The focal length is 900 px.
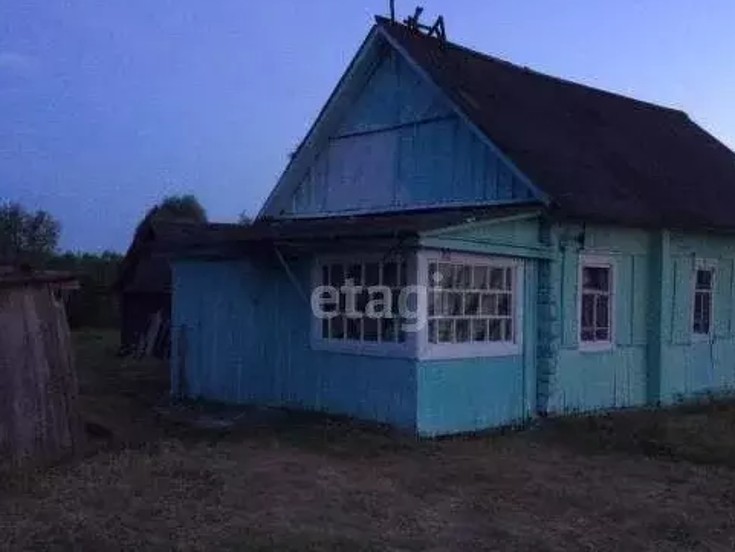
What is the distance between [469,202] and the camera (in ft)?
43.2

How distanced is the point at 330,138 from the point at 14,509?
9759 millimetres

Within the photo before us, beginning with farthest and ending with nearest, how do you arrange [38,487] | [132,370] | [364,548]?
1. [132,370]
2. [38,487]
3. [364,548]

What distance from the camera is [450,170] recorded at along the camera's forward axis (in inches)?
531

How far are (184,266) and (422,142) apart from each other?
427 centimetres

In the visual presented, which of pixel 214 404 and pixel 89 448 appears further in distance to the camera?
pixel 214 404

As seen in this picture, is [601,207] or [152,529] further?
[601,207]

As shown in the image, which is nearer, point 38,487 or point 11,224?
point 38,487

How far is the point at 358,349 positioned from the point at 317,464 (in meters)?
2.38

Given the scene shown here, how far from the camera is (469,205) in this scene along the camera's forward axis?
13.1 meters

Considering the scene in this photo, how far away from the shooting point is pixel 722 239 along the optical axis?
51.4ft

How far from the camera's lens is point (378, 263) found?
11107 mm

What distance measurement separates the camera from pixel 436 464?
9.49 meters

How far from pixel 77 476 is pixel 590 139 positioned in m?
10.5

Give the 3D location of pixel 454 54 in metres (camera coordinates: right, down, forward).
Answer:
(1.46, -3.71, 15.10)

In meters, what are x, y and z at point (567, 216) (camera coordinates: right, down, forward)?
(2.76, -0.82, 12.34)

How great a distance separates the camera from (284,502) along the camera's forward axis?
766cm

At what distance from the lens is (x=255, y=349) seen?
13.1 meters

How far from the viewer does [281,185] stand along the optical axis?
53.0ft

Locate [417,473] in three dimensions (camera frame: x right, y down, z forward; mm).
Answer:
(511, 1998, 9048)

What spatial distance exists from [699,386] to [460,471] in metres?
7.64

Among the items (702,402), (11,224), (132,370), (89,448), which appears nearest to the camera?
(89,448)

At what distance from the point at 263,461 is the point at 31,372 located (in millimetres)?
2481
